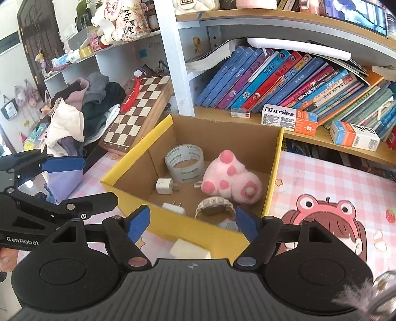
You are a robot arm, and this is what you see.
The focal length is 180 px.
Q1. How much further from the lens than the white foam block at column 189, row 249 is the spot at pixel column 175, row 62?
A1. Estimated 165 millimetres.

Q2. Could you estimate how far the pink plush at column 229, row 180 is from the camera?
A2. That's 300 millimetres.

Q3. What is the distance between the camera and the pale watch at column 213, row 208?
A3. The camera is 299 millimetres from the pale watch at column 213, row 208.

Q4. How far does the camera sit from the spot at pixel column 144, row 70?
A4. 726 millimetres or so.

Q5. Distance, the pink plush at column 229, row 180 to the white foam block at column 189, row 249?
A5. 128 millimetres or so.

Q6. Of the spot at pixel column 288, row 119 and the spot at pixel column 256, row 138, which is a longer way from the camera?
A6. The farther one is the spot at pixel column 288, row 119.

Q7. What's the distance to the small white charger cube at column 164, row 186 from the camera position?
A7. Estimated at 362 millimetres.

